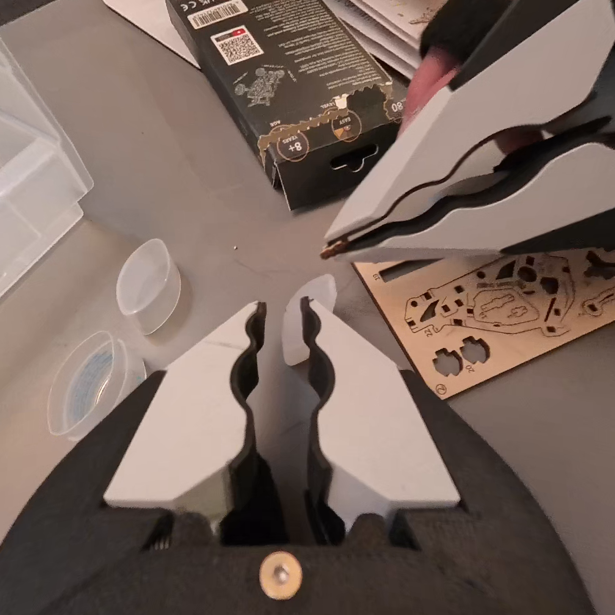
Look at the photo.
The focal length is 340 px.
What depth would a depth sensor at the camera report for the desk at pixel (184, 144)? No need to be exact.

about 23 centimetres

What's the as-the-crow-flies distance from the desk at pixel (184, 144) to the wooden sheet at pixel (536, 328)? No need to be exact.

about 23 centimetres

How far is the wooden sheet at pixel (536, 328) from me, looking through this camera? No need to be exact.

about 18 centimetres

